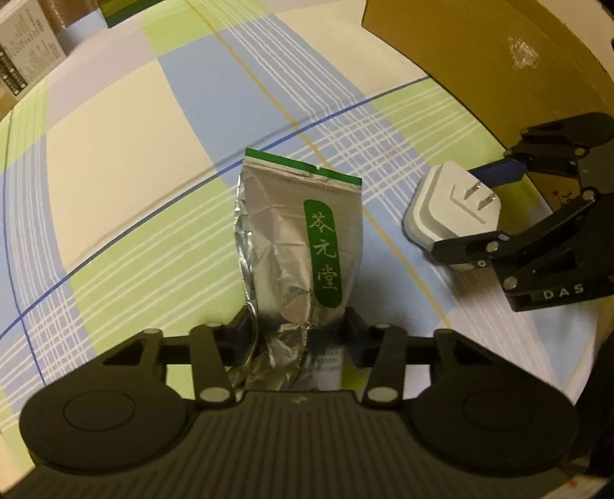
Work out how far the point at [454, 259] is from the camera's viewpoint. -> 6.2 inches
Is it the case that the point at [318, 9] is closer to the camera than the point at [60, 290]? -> no
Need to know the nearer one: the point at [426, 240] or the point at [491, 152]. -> the point at [426, 240]
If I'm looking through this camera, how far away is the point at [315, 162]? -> 8.1 inches
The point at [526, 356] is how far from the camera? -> 6.9 inches
